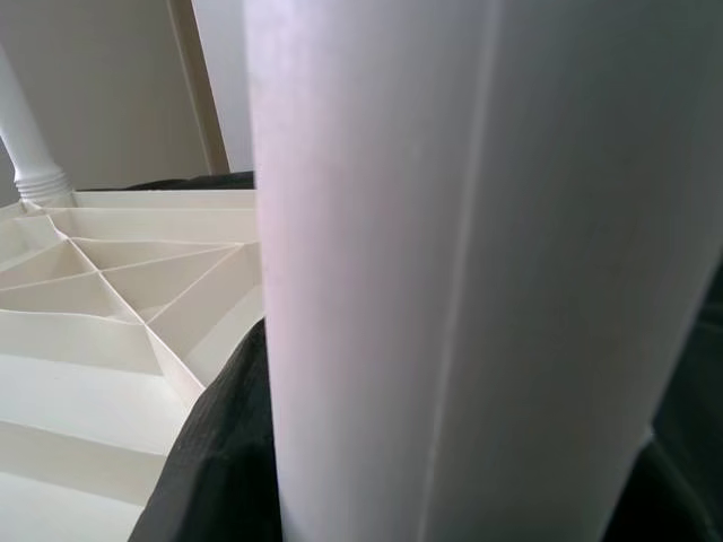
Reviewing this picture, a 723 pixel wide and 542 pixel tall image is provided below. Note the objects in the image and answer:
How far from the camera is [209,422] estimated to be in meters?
0.062

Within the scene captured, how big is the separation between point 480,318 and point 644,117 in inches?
1.02

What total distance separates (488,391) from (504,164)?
0.027m

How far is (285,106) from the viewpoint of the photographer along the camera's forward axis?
5.2 centimetres

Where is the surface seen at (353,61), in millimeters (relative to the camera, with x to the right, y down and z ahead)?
(-1, -20, 46)

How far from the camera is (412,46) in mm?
43

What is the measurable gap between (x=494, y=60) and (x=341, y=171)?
1.9 centimetres

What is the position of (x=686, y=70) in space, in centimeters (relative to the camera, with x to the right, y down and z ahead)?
(3.1, -1.9, 4.3)

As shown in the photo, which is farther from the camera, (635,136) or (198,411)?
(198,411)

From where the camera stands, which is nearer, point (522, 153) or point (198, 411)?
point (522, 153)

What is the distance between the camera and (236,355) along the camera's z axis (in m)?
0.073

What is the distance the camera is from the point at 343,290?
55 millimetres

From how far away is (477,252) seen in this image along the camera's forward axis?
49 millimetres

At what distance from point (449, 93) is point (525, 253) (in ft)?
0.060

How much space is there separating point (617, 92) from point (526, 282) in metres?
0.021

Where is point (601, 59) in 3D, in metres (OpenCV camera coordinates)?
(0.023, -0.020, 0.043)

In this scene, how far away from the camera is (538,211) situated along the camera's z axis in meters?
0.047

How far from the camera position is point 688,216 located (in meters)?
0.050

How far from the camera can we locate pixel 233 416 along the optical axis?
0.063 meters

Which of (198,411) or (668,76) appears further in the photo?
(198,411)

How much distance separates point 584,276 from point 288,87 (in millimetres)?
39
